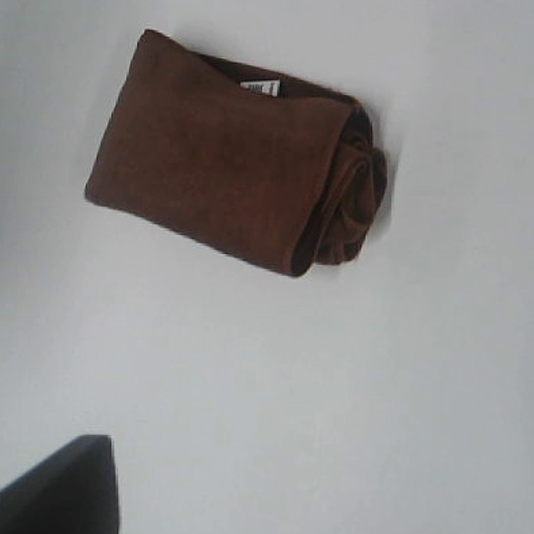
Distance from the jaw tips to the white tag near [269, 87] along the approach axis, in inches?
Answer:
13.3 in
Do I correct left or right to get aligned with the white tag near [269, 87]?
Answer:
left
